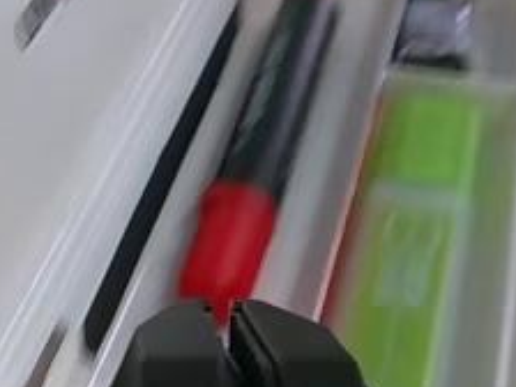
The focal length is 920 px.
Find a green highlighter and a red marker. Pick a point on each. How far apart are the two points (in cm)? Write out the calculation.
Green highlighter: at (415, 210), depth: about 21.3 cm
Red marker: at (240, 201), depth: about 20.7 cm
Difference in the image plane: about 4.2 cm
Depth difference = 21.3 - 20.7 = 0.6 cm
Total distance = sqrt(difference in the image plane^2 + depth difference^2) = sqrt(4.2^2 + 0.6^2) = 4.2 cm
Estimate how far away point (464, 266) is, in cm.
20.5
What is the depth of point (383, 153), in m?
0.22
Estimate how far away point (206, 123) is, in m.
0.24
